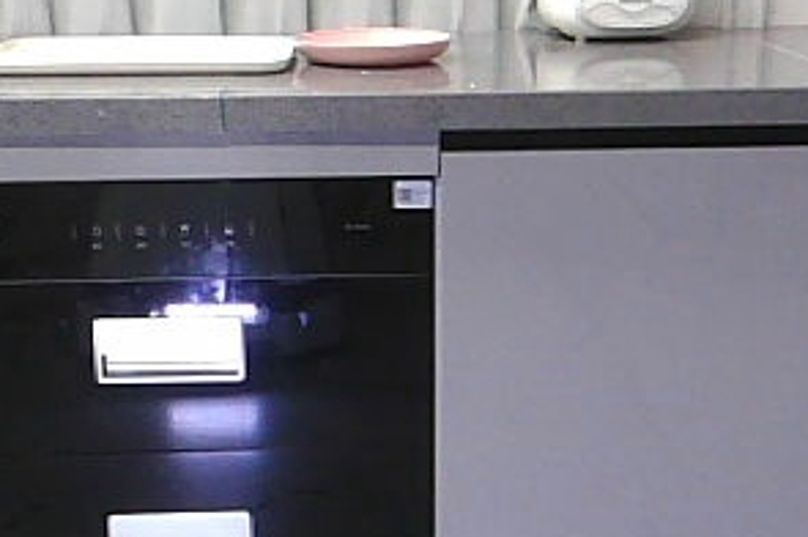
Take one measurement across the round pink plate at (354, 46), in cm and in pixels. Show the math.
Real size ~ 18.2 cm
Endpoints: (297, 46), (447, 46)
Size in pixels = 447 - 297 = 150 px
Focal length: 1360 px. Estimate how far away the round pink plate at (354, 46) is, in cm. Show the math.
Distance from the camera = focal length * real size / size in pixels = 1360 * 18.2 / 150 = 165.0 cm
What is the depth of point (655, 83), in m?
1.465
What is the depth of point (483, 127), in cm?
143.8
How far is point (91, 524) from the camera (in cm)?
152.5
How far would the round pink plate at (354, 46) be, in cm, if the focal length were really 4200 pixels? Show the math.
Distance from the camera = focal length * real size / size in pixels = 4200 * 18.2 / 150 = 509.6 cm
